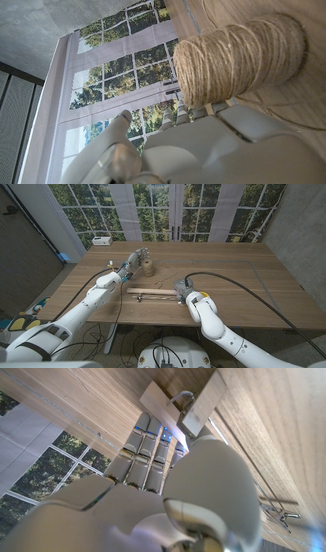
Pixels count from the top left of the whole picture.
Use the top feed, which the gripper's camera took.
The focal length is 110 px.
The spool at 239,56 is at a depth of 9.4cm.
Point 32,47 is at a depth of 101.1cm.
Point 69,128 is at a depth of 58.6cm.
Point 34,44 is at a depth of 99.7cm.
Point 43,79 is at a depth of 135.3cm.
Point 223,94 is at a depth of 9.9cm.
